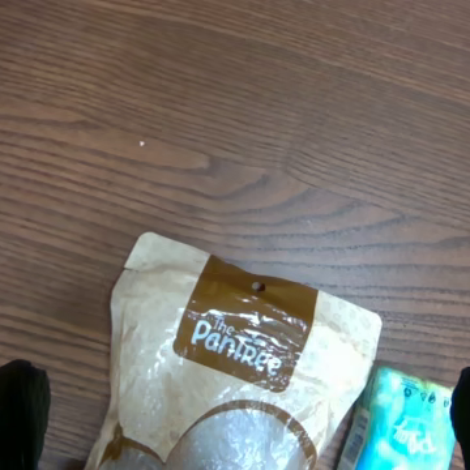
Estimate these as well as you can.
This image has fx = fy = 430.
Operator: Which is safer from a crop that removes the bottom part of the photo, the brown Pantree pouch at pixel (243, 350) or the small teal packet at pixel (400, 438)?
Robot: The brown Pantree pouch
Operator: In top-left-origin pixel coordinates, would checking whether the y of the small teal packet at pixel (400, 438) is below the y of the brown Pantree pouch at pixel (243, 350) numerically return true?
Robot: No
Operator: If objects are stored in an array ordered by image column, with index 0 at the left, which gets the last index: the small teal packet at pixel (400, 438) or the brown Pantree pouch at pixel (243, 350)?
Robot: The small teal packet
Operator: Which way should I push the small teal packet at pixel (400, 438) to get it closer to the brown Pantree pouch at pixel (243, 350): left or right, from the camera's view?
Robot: Left
